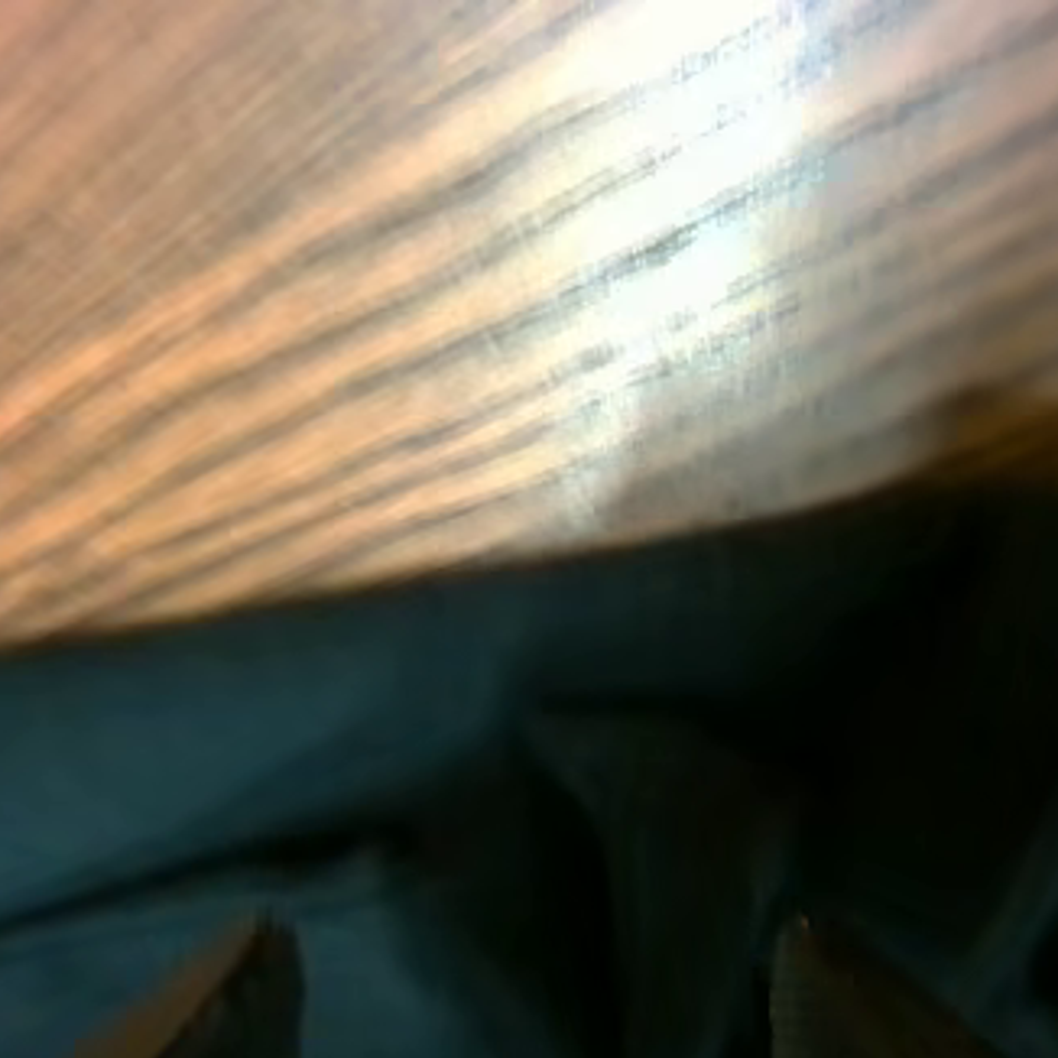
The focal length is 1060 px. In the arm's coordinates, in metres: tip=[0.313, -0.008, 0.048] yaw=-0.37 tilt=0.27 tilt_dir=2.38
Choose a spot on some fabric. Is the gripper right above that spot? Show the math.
Fabric: pixel (848, 715)
Going straight down, the gripper lands at: (634, 711)
Gap right in the picture ≈ 0.028 m
Gap up in the picture ≈ 0.003 m
Picture right, in the arm's axes = (cos(yaw), sin(yaw)) = (cos(-0.37), sin(-0.37)) = (0.932, -0.362)
Picture up, in the arm's axes = (-sin(yaw), cos(yaw)) = (0.362, 0.932)
Move = gap right * picture right + gap up * picture up = 0.028 * (0.932, -0.362) + 0.003 * (0.362, 0.932) = (0.027, -0.007) m
New position = tip + move = (0.313, -0.008) + (0.027, -0.007) = (0.340, -0.015) m
Length of the move = sqrt(0.027^2 + (-0.007)^2) = 0.028 m
Lined up (within 0.02 m)? 0.028 >= 0.02, so no
